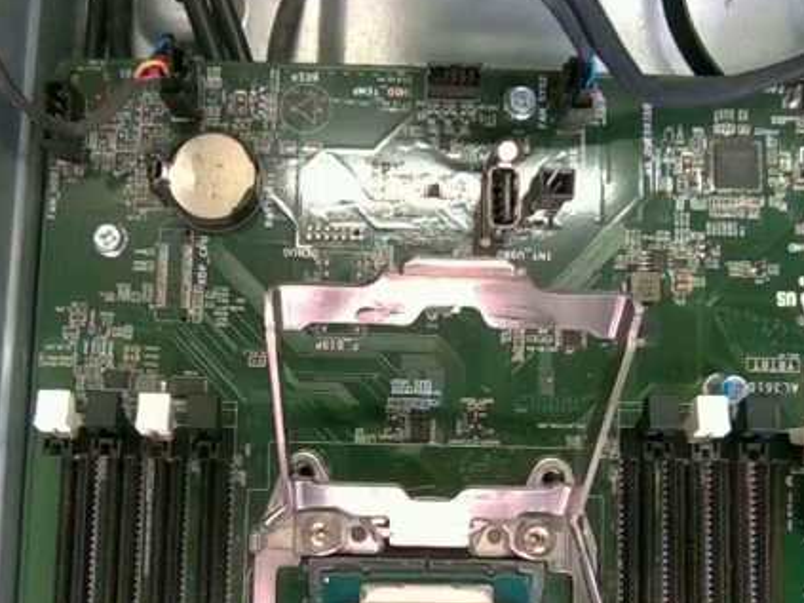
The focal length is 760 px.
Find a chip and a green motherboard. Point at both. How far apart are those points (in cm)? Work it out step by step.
Chip: at (734, 156), depth ≈ 17.8 cm
Green motherboard: at (793, 594), depth ≈ 15.8 cm
Gap in the image plane ≈ 9.8 cm
Depth gap = 17.8 − 15.8 = 2.0 cm
Straight-line distance = √(gap in the image plane² + depth gap²) = √(9.8² + 2.0²) = 10.0 cm
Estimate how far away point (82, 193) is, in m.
0.174
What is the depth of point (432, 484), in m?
0.169
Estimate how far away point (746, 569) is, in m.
0.164
